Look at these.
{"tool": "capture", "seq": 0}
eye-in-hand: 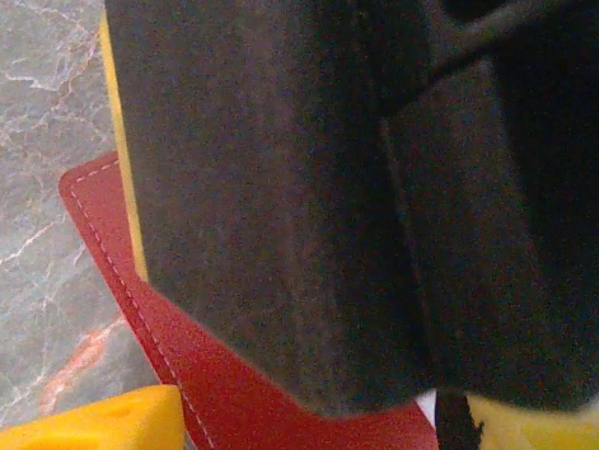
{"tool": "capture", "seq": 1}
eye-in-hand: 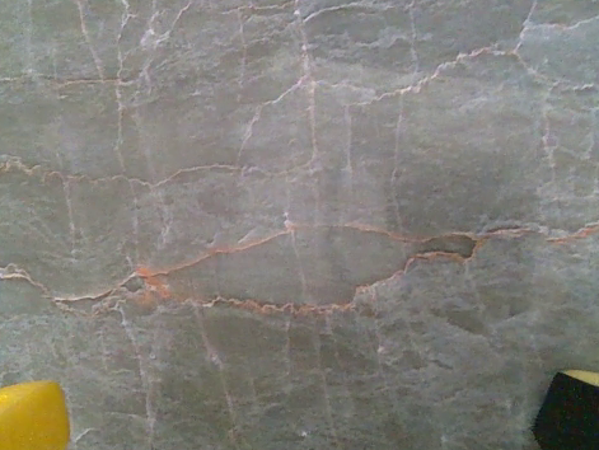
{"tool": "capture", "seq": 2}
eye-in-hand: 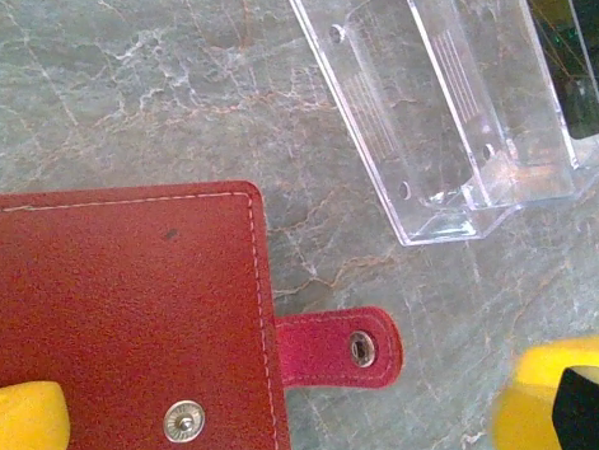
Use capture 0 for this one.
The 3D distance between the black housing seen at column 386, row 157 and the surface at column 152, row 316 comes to 3.8 inches.
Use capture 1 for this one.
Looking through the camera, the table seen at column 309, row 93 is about 4.1 inches away.
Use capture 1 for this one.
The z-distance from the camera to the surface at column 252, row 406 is 4.3 inches.
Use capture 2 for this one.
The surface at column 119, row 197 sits 4.3 inches from the camera.
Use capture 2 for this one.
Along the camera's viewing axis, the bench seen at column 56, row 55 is 4.7 inches out.
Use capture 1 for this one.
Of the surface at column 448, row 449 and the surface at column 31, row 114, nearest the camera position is the surface at column 448, row 449.
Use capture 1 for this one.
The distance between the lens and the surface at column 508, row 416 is 3.7 inches.
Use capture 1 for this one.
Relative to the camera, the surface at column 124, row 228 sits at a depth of 4.6 inches.
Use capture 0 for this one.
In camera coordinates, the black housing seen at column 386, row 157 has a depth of 1.3 inches.
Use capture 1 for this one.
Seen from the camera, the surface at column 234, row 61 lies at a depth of 4.3 inches.
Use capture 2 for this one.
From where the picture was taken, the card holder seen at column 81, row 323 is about 4.1 inches away.
